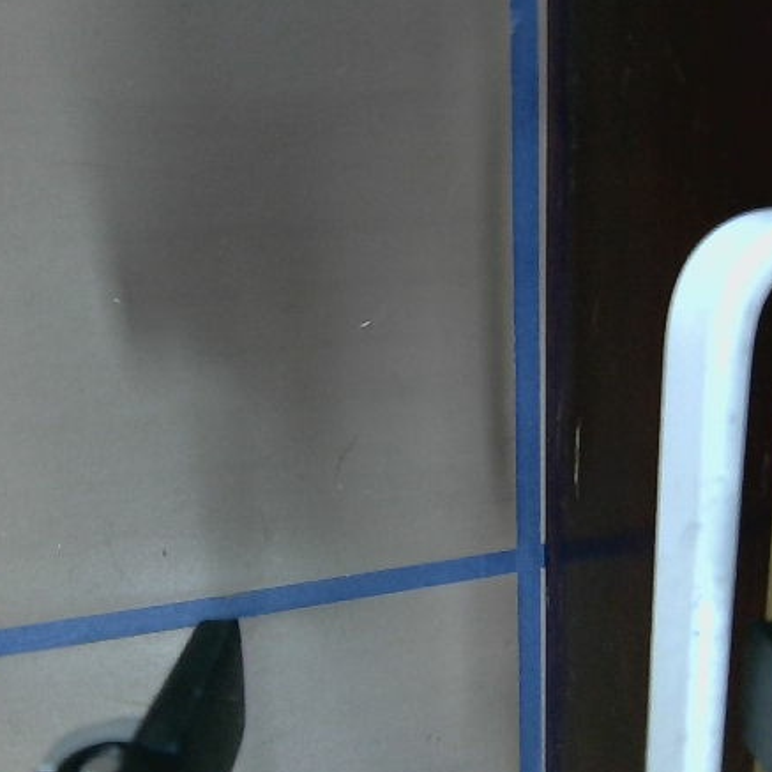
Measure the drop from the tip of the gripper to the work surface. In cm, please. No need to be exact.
14 cm

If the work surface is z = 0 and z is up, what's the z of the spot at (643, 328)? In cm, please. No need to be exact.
6 cm

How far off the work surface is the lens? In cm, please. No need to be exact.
28 cm

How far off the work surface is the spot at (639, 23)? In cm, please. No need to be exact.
6 cm

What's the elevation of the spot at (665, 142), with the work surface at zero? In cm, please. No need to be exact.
7 cm

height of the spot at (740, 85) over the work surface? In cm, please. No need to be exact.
9 cm

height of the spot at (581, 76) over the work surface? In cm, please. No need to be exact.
3 cm

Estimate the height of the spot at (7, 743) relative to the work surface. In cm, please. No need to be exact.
0 cm

